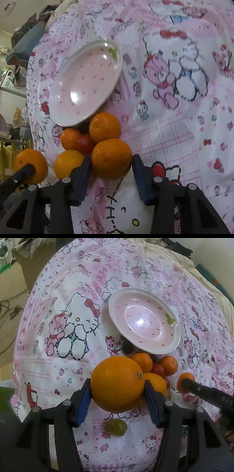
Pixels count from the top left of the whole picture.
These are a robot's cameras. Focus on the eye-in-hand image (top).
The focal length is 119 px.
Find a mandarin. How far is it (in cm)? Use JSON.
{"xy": [111, 161], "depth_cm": 10.1}
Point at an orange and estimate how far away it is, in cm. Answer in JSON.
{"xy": [68, 164], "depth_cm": 14.7}
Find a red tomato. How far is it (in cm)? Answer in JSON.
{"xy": [86, 144], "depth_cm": 16.3}
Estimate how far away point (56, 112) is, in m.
0.235
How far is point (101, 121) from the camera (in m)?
0.151
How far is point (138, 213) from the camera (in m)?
0.100
